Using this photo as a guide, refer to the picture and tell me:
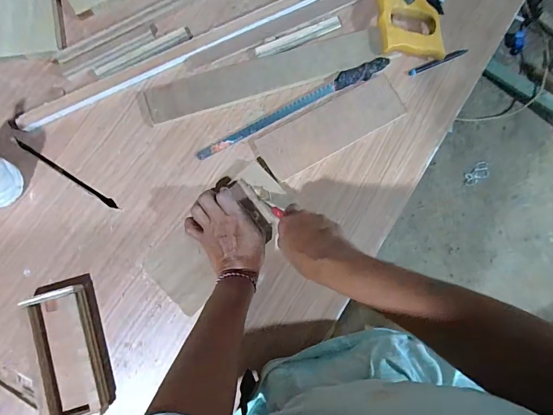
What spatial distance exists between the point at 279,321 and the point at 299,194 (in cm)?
17.8

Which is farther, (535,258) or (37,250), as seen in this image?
(535,258)

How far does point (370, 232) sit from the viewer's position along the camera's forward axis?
0.518 meters

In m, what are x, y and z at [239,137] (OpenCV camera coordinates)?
(-0.054, -0.101, 0.523)

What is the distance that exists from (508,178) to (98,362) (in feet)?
4.757

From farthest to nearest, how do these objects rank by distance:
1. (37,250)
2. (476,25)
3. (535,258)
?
(535,258) > (476,25) > (37,250)

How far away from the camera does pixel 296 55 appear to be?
534 millimetres

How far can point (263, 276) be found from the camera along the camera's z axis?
1.627ft

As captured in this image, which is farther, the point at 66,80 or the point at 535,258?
the point at 535,258

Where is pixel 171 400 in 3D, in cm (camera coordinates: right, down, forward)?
(-8.4, 15.3, 28.8)

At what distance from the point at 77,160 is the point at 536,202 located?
4.957 feet

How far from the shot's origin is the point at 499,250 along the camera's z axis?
130.2 cm

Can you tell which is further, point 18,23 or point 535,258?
point 535,258

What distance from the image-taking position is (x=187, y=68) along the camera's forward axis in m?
0.528

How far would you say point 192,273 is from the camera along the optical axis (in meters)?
0.477

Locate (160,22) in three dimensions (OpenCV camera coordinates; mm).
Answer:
(-170, -271, 531)

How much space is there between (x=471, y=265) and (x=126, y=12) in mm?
1300

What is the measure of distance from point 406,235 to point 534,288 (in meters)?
0.485

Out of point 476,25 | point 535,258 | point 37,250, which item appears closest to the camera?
point 37,250

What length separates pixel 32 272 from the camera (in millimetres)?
481

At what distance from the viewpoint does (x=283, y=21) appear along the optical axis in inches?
21.23

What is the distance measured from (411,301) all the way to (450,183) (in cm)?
117.6

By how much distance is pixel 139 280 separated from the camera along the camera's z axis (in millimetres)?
487
